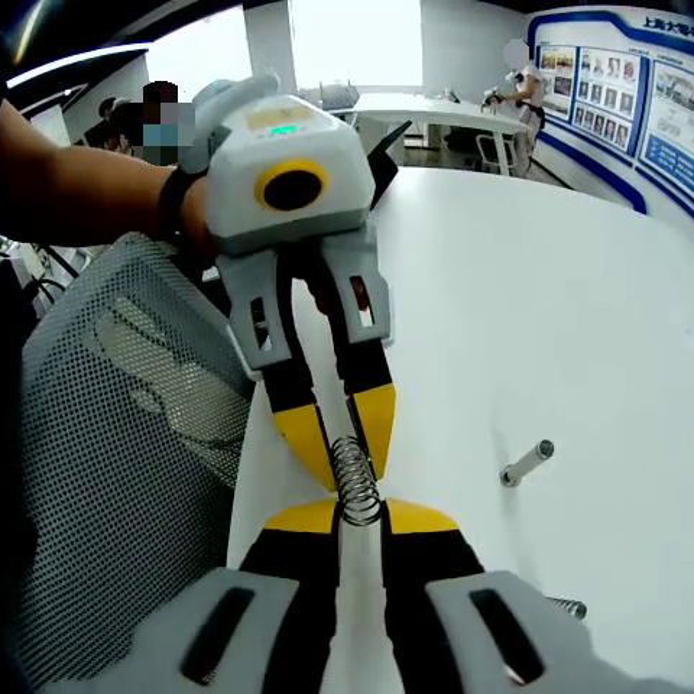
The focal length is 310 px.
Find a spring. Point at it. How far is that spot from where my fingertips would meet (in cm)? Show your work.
Where the fingertips would meet: at (371, 497), depth ≈ 12.5 cm
Spring: at (359, 495), depth ≈ 12.2 cm
Forward = object depth - fingertip depth = 12.2 - 12.5 = -0.3 cm
Right of the fingertips ≈ -0.5 cm
Down from the fingertips ≈ -0.3 cm
Total distance = √(forward² + right² + down²) = √((-0.3)² + (-0.5)² + (-0.3)²) = 0.7 cm
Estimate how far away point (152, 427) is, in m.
0.17
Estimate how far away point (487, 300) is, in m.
0.30
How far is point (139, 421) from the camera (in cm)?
16.5
